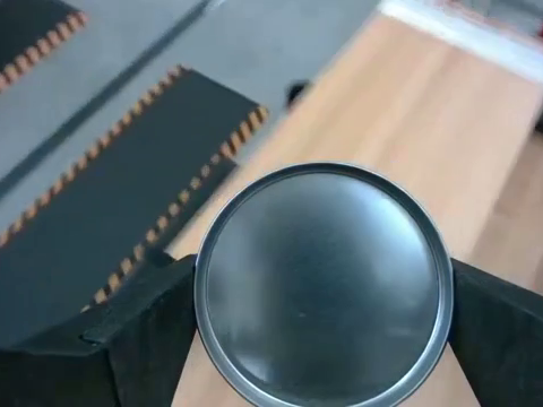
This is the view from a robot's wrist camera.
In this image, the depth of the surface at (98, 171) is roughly 127.2 cm.
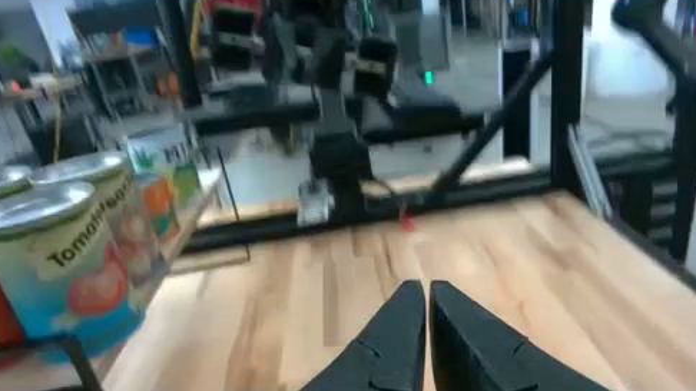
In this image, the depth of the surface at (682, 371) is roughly 37.7 cm.
